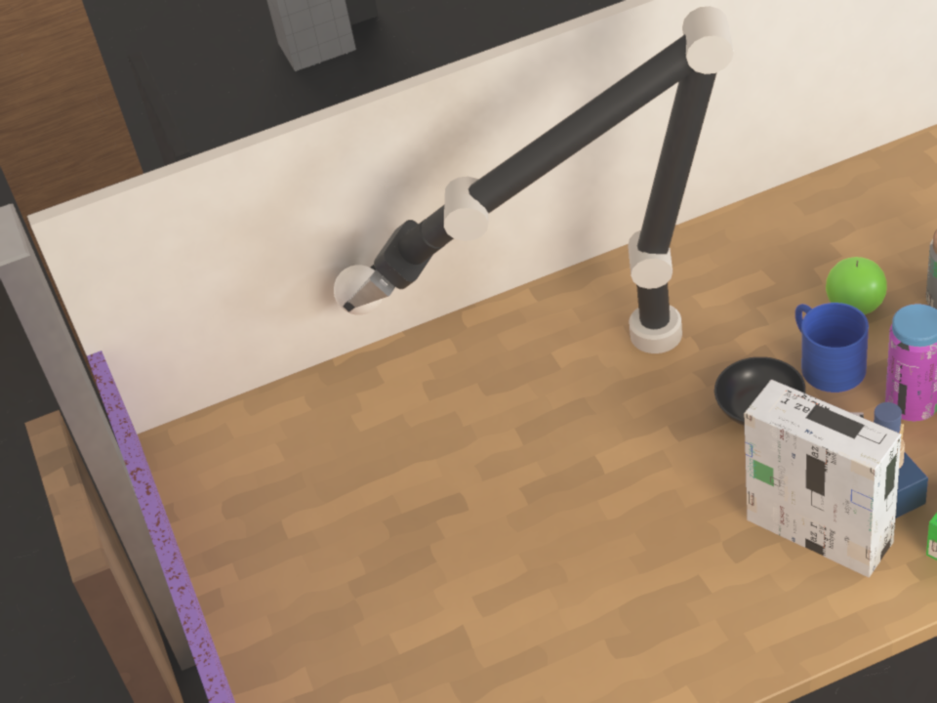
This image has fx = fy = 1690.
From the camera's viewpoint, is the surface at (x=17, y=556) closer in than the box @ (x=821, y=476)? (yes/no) No
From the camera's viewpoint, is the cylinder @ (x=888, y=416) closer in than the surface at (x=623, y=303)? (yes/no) Yes
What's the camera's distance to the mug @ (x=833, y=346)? 7.4 feet
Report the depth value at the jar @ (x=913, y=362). 6.8 feet
